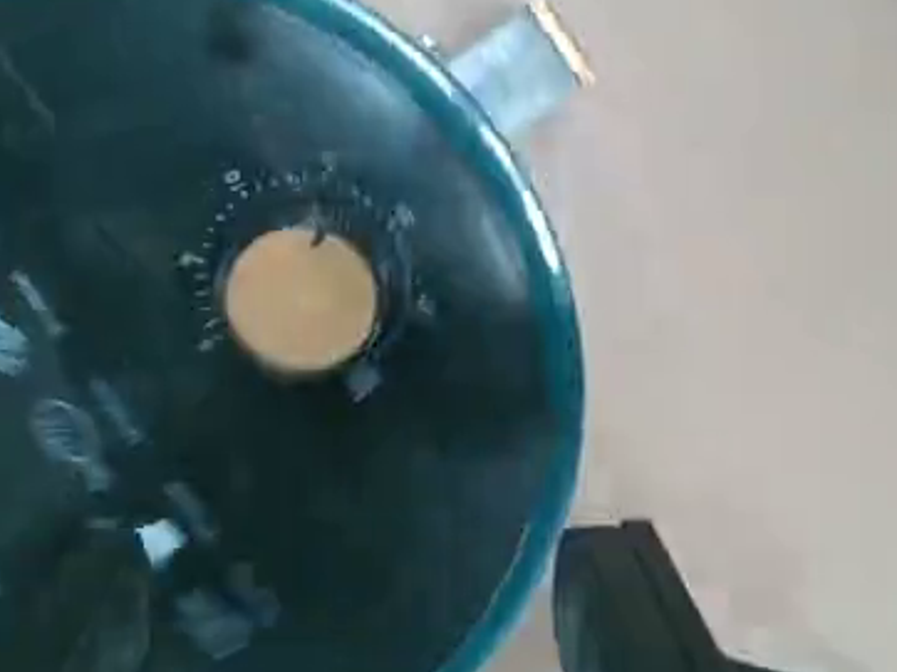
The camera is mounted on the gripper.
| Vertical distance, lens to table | 47 centimetres. |
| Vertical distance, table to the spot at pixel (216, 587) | 26 centimetres. |
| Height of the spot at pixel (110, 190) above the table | 26 centimetres. |
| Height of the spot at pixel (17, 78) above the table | 26 centimetres. |
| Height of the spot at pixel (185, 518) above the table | 26 centimetres. |
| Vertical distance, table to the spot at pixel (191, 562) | 26 centimetres. |
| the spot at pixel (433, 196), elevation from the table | 26 centimetres. |
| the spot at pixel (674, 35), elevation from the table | 0 centimetres. |
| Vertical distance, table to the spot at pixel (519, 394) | 26 centimetres. |
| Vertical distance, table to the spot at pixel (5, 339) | 26 centimetres. |
